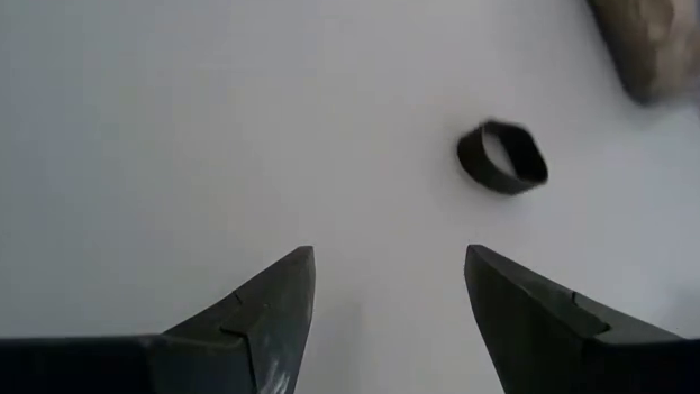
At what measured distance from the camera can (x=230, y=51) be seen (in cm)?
15.9

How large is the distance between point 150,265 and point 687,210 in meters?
0.373

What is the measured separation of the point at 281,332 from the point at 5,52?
0.137 m

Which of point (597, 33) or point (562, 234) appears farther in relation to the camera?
point (597, 33)

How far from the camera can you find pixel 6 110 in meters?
0.122

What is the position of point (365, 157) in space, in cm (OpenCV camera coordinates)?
(0.8, -1.8, 17.3)

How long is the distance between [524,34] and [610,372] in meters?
0.260

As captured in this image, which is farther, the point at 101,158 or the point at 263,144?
the point at 263,144

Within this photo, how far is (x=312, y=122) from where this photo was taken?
0.547ft

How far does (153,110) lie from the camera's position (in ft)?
0.460

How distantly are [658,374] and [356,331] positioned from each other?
0.115 m

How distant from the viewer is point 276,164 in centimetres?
15.4

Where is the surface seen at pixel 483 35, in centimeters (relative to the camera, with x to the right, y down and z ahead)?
(8.7, -10.5, 23.5)

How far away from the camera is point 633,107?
0.290 m

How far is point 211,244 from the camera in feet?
0.446

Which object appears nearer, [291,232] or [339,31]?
[291,232]

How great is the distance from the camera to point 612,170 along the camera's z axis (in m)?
0.256

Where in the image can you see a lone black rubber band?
(503,156)
